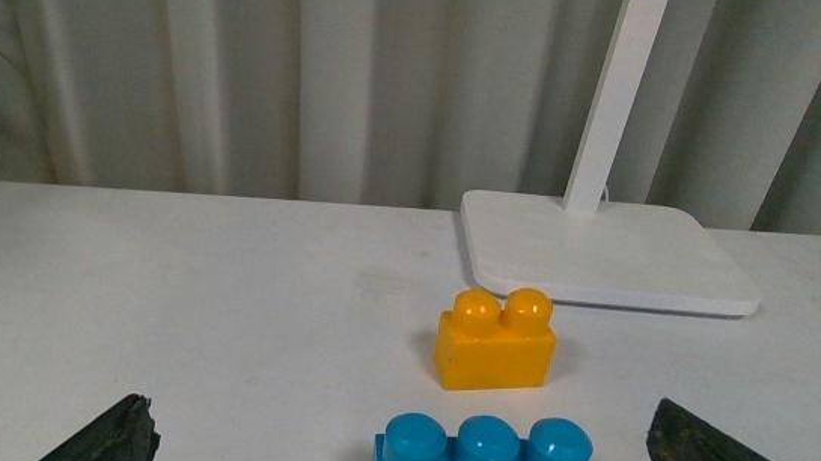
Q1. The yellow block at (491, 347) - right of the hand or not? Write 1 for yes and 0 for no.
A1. 1

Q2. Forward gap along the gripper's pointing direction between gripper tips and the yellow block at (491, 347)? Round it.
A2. About 8 inches.

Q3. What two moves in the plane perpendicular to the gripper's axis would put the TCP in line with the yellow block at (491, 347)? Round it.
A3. Right 3 inches, then down 5 inches.

